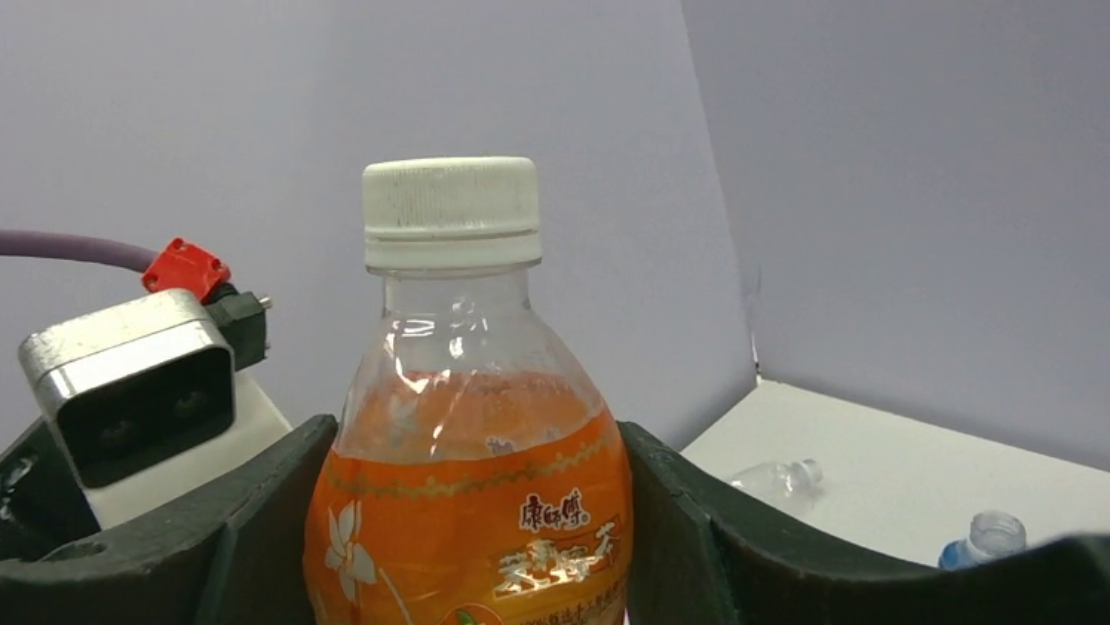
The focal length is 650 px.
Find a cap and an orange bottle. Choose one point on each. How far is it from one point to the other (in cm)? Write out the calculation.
Cap: at (450, 205), depth ≈ 9.9 cm
Orange bottle: at (466, 544), depth ≈ 9.4 cm
Gap across the image ≈ 5.1 cm
Depth gap = 9.9 - 9.4 = 0.5 cm
Total distance = √(gap across the image² + depth gap²) = √(5.1² + 0.5²) = 5.1 cm
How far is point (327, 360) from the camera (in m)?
0.60
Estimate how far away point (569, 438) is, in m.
0.10
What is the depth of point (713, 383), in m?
0.91
